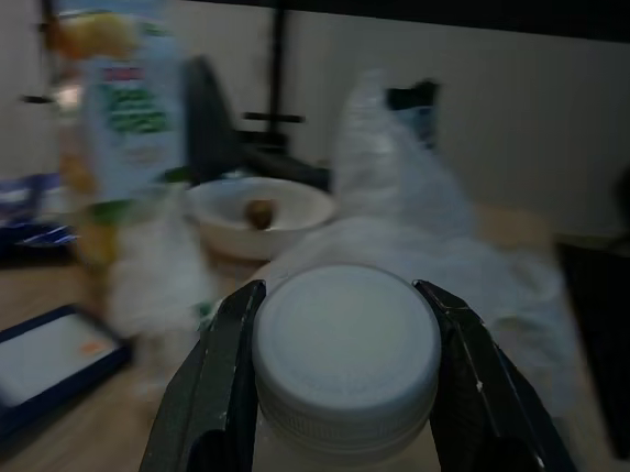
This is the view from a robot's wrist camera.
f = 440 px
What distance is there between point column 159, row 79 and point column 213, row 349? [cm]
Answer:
33 centimetres
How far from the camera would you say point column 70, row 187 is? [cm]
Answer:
36 centimetres
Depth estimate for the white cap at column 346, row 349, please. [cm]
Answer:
8 centimetres
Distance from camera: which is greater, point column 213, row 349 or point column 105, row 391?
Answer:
Point column 105, row 391
